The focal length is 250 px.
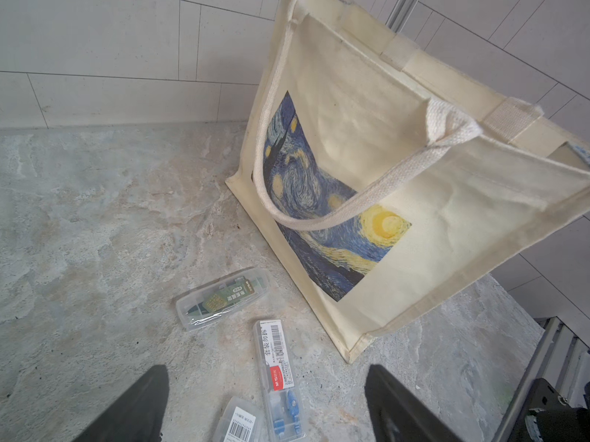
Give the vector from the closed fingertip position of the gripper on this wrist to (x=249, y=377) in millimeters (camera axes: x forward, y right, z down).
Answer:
(191, -44, 121)

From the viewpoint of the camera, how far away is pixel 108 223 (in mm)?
323

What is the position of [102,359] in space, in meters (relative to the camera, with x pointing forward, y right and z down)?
(0.235, -0.203, 0.137)

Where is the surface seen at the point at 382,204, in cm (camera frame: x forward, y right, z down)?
(23.1, 7.6, -1.2)

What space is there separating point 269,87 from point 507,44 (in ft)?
1.91

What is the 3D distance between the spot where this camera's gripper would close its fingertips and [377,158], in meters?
0.17

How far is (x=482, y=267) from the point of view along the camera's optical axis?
8.55 inches

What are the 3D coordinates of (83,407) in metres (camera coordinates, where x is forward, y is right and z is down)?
(0.208, -0.202, 0.167)

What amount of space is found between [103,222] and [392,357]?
1.502 ft

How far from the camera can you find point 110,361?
0.775ft

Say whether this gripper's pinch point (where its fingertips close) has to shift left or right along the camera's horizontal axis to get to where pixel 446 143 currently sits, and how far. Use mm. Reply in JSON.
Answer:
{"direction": "right", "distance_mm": 101}

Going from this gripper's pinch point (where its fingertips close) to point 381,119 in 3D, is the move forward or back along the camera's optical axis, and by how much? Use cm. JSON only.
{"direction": "forward", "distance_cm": 10.0}

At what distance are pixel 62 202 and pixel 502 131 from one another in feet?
1.80

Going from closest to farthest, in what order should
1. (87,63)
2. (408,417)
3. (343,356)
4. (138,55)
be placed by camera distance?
1. (408,417)
2. (343,356)
3. (87,63)
4. (138,55)

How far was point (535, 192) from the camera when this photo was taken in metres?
0.18

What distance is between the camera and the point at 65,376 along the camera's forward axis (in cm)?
21.5

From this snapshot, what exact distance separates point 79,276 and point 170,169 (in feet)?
0.71

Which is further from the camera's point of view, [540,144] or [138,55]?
[138,55]

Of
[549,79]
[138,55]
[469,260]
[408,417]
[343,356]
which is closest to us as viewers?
[408,417]

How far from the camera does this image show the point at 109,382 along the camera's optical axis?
0.23 metres

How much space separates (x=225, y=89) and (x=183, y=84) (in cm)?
9.3

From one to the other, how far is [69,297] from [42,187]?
0.17 metres

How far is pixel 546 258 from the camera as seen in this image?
1.904 ft

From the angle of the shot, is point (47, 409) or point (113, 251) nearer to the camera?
point (47, 409)

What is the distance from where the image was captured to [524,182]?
17.6cm

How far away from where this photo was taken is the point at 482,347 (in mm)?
463

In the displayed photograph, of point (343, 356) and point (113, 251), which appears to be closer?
point (113, 251)
